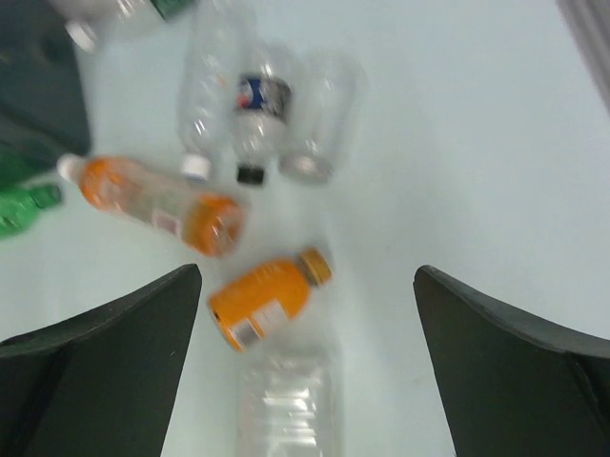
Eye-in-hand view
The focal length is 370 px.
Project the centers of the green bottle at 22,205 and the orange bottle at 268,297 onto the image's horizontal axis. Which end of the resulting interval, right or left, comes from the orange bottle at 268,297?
right
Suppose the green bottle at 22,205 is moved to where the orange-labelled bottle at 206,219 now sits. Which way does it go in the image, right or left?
right
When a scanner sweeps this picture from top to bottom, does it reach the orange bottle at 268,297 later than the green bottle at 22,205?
yes
